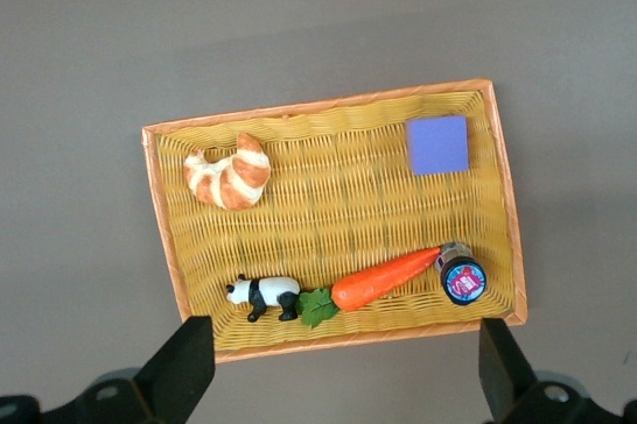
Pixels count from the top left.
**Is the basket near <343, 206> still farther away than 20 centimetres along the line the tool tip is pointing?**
Yep

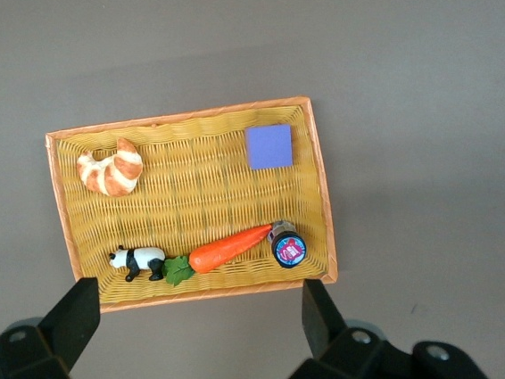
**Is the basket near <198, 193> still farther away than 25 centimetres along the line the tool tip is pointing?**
Yep

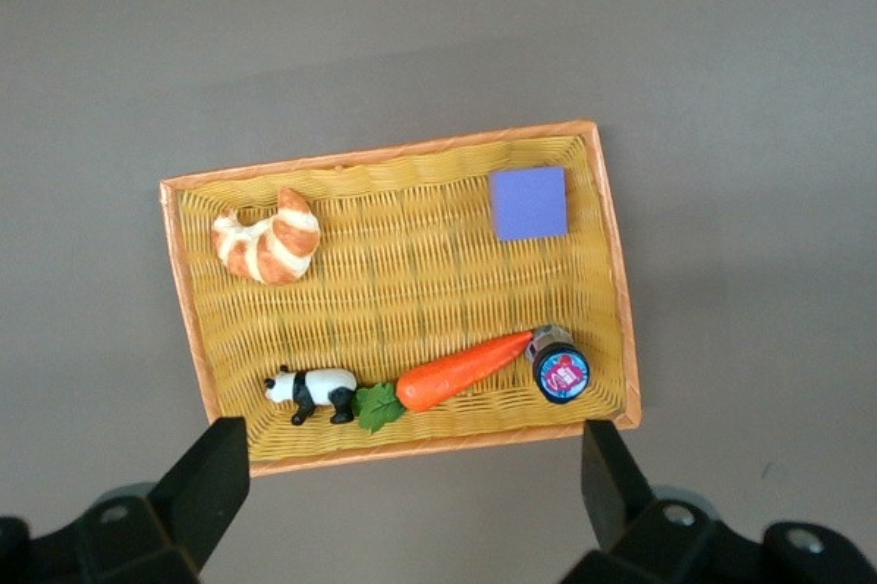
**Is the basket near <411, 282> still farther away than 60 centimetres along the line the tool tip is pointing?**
Nope

